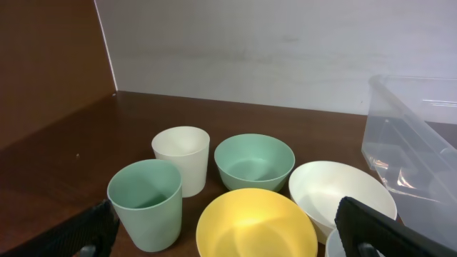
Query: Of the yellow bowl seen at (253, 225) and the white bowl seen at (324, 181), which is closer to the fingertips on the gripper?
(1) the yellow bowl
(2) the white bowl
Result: 1
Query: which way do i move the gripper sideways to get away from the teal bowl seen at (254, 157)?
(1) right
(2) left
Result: 2
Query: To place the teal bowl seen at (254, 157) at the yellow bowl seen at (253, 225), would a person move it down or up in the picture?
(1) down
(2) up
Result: 1
